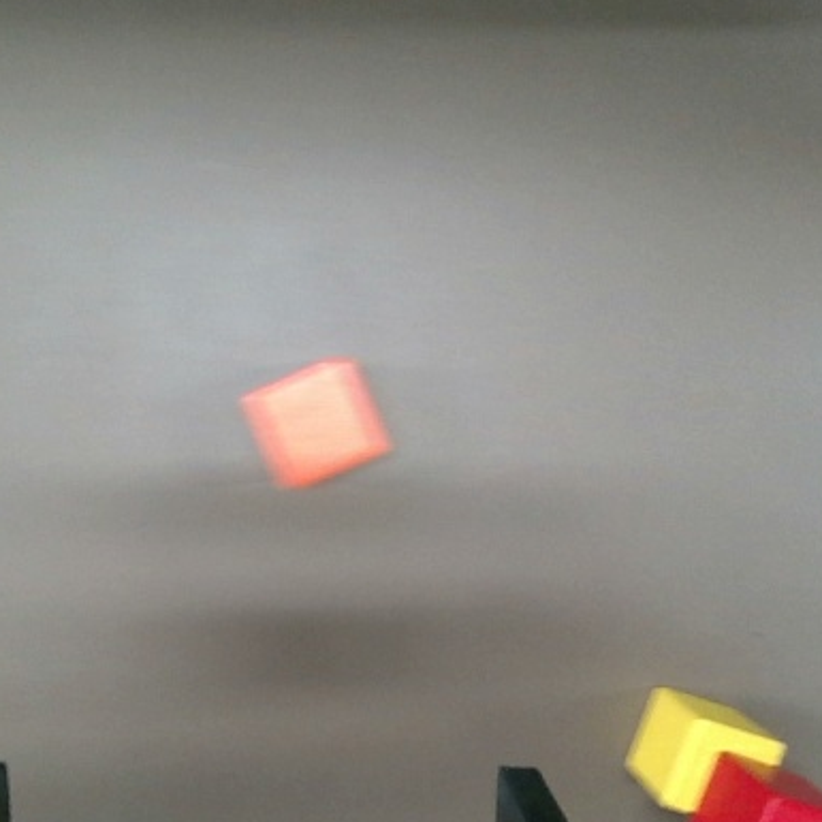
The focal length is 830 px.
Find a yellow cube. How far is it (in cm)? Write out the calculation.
Pixel: (682, 735)
Endpoints: (684, 812), (724, 706)
Span in pixels = √((724 - 684)² + (812 - 706)²) = 113 px
Real span ≈ 6.1 cm
Distance = focal length × real span / span in pixels = 830 × 6.1 / 113 = 44.8 cm
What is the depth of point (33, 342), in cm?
43.4
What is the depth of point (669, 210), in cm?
43.8
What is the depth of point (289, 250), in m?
0.43
